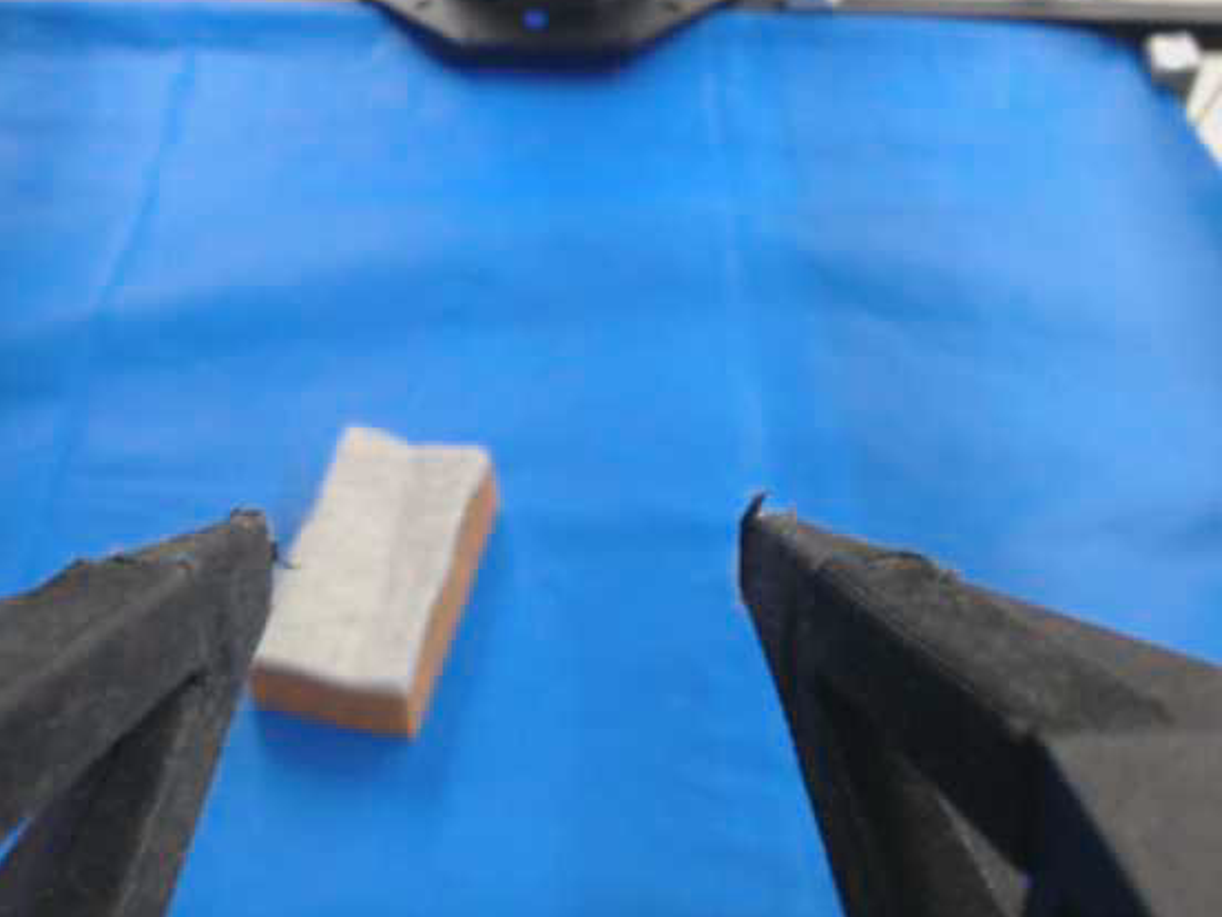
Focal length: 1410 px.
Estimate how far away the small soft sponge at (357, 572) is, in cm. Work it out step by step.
True size ≈ 6.2 cm
Opposite edges: (290, 549), (462, 608)
Apparent size = √((462 − 290)² + (608 − 549)²) = 182 px
Depth = focal length × true size / apparent size = 1410 × 6.2 / 182 = 48.0 cm
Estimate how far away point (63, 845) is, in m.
0.131
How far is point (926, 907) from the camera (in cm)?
12.4
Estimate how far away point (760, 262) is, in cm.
62.8
